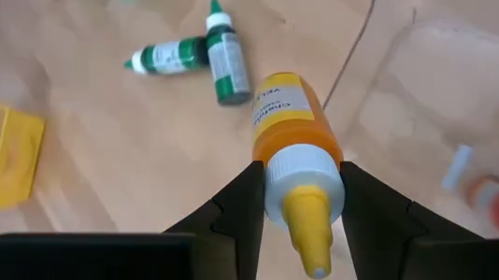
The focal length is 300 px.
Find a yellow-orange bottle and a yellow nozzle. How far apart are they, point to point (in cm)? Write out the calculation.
Yellow-orange bottle: at (297, 150), depth ≈ 9.9 cm
Yellow nozzle: at (305, 203), depth ≈ 8.7 cm
Gap across the image ≈ 1.4 cm
Depth gap = 9.9 - 8.7 = 1.2 cm
Total distance = √(gap across the image² + depth gap²) = √(1.4² + 1.2²) = 1.8 cm
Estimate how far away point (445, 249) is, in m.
0.049
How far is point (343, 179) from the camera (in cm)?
9.4
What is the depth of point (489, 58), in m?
0.247
